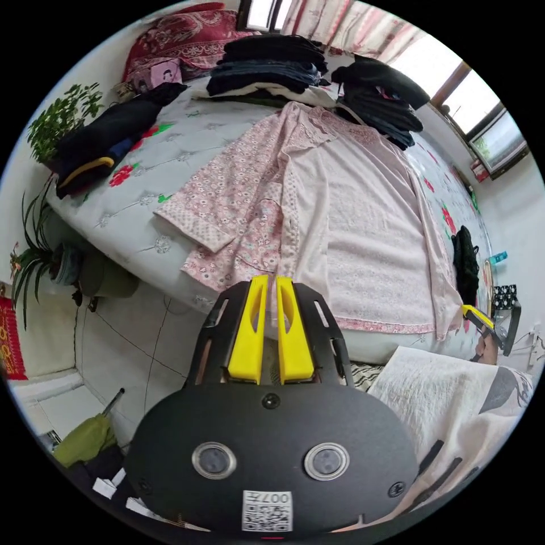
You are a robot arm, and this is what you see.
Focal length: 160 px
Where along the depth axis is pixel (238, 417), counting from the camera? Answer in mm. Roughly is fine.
Maybe 41 millimeters.
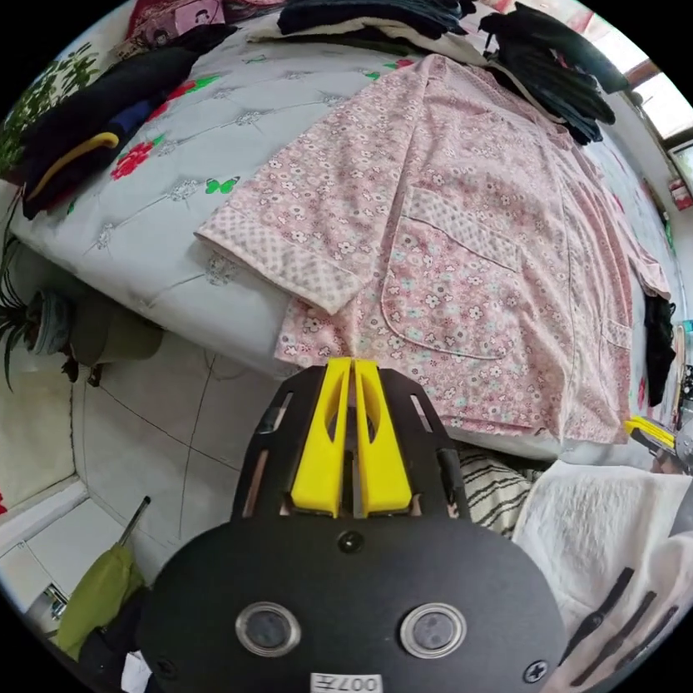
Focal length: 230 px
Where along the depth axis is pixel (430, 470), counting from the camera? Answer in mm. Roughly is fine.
Maybe 65 millimeters.
